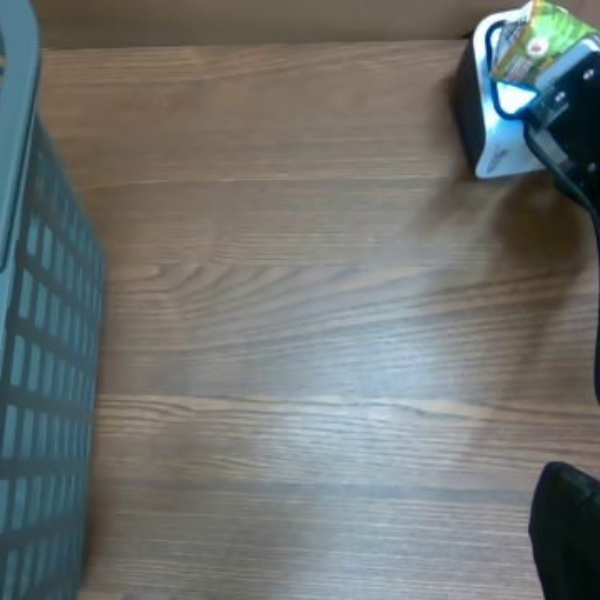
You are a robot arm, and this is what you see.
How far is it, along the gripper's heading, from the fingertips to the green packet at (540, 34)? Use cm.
About 37 cm.
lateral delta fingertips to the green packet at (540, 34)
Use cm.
Roughly 22 cm right for the green packet at (540, 34).
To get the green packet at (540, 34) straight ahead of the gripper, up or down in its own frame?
In the end effector's frame, pointing straight at the green packet at (540, 34) requires the gripper to move up.
